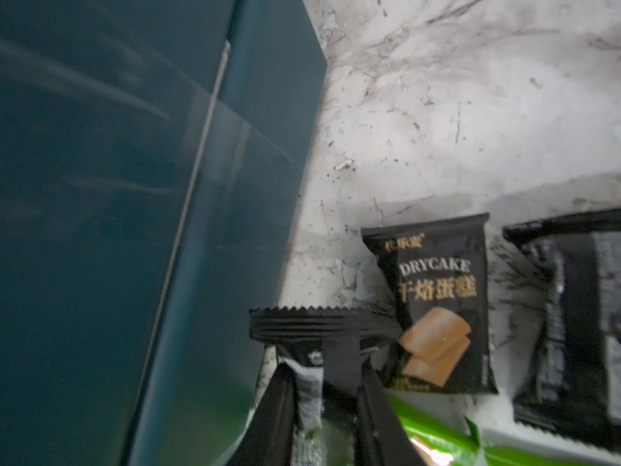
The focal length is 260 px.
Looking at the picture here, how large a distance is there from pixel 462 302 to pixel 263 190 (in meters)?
0.095

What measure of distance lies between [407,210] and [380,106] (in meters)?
0.059

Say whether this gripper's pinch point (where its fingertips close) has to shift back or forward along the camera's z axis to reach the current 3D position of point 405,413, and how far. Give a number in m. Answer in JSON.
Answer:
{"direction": "forward", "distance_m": 0.022}

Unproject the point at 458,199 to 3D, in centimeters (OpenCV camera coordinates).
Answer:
(7.4, -1.6, 12.8)

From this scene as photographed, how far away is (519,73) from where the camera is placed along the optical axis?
0.410ft

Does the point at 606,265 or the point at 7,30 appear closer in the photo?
the point at 7,30

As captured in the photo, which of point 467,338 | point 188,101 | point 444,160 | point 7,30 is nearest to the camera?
point 7,30

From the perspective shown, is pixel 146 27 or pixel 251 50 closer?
pixel 146 27

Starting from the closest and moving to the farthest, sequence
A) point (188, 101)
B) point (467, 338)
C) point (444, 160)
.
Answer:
point (188, 101) → point (467, 338) → point (444, 160)

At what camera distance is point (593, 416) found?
9.0 cm

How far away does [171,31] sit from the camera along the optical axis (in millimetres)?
68

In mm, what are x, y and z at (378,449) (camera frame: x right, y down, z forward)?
(17, 49, 63)

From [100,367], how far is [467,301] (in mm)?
123

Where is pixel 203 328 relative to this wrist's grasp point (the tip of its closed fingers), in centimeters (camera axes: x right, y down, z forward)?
(-4.4, -1.6, 0.7)

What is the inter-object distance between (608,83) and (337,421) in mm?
171

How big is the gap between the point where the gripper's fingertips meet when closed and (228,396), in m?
0.059

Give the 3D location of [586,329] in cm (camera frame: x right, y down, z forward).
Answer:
(9.8, 3.2, 9.0)

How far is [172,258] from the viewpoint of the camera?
0.085 metres

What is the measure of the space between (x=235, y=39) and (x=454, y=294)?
4.70 inches

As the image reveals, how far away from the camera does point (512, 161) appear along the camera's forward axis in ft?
0.399

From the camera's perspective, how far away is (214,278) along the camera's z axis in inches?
4.04

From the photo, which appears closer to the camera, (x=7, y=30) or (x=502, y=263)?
(x=7, y=30)

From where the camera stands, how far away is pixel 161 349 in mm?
88

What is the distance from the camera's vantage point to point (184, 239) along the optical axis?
86mm

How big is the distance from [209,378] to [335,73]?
0.169m

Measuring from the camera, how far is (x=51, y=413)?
2.49 inches

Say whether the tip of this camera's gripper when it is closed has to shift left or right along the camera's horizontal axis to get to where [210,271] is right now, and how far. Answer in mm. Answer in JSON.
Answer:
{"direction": "left", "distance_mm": 40}
